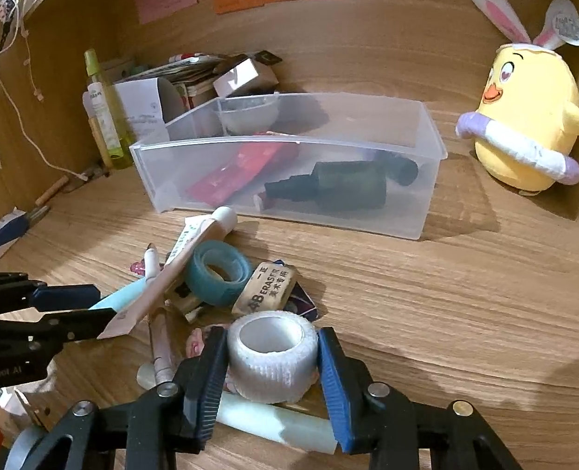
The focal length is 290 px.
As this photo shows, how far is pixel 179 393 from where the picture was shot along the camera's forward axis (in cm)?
6.9

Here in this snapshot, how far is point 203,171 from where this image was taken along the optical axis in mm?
227

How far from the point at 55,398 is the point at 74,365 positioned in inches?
1.16

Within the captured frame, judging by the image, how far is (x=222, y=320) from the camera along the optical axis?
0.543ft

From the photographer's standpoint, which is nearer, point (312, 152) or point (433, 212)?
point (312, 152)

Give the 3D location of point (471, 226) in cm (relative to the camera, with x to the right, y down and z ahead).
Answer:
(15.8, -1.1, 21.3)

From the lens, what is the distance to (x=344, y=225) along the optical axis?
22.1cm

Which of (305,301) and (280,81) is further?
(280,81)

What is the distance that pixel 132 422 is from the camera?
0.175ft

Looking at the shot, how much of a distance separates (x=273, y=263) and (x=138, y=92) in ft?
1.148

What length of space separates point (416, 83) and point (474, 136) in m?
0.147

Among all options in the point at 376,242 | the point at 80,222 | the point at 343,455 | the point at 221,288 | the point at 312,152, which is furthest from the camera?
the point at 80,222

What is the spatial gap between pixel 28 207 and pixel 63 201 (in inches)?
3.62

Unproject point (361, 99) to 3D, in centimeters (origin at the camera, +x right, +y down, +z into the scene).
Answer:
(8.1, -15.2, 28.8)

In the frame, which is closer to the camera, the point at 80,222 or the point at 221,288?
the point at 221,288

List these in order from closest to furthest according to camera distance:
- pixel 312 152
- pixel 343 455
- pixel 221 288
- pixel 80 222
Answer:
pixel 343 455
pixel 221 288
pixel 312 152
pixel 80 222

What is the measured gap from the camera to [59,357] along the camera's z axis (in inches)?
5.67

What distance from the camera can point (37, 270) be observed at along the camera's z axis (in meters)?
0.230

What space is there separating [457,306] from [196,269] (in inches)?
6.34

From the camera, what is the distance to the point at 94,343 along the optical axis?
6.07 inches

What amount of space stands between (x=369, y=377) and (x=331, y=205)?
14.7cm

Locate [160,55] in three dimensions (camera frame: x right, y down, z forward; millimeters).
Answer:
(-241, -362, 441)

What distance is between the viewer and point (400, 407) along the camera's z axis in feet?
0.212
